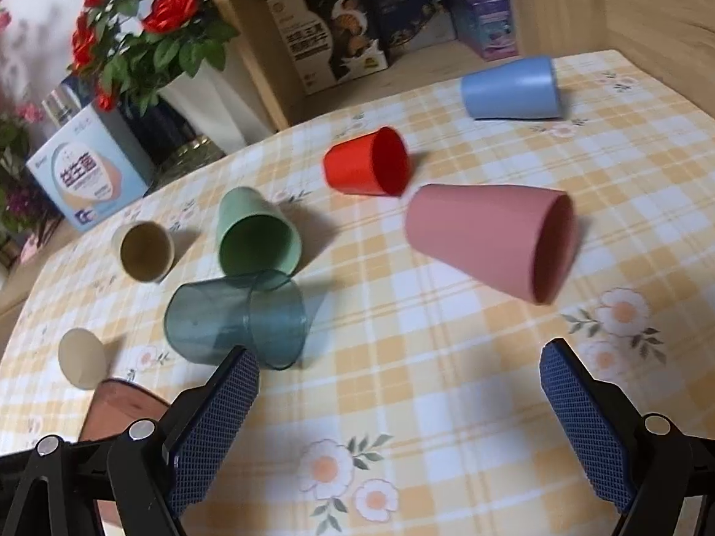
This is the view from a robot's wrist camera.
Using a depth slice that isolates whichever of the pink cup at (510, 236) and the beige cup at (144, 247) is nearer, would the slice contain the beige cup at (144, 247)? no
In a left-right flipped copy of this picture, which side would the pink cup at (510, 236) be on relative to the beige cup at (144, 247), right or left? left
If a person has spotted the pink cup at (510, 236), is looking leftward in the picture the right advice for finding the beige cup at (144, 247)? yes
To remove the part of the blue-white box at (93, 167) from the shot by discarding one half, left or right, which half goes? left
